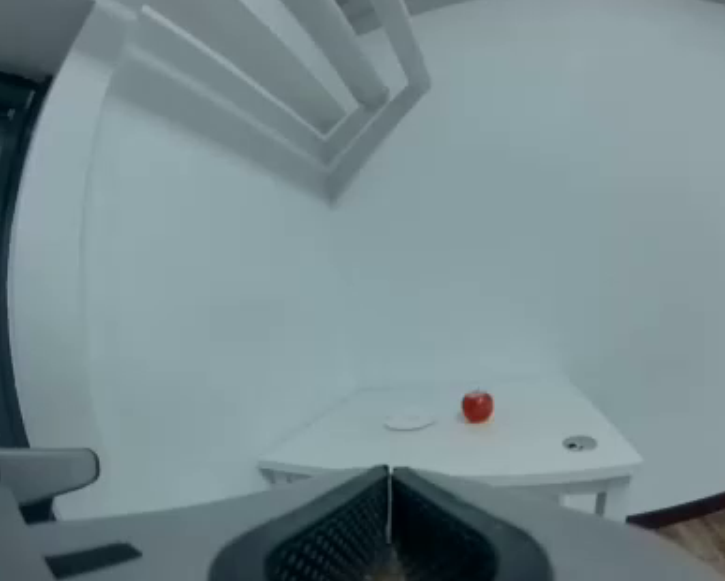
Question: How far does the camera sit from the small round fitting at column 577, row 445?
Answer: 411 mm

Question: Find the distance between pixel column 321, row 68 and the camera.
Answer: 1123 mm

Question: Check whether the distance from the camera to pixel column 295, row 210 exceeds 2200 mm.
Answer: no

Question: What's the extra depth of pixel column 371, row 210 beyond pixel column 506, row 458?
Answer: 718 mm

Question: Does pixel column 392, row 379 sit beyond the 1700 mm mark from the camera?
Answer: no

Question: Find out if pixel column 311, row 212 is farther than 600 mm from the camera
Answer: yes

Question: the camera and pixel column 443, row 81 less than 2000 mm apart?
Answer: yes

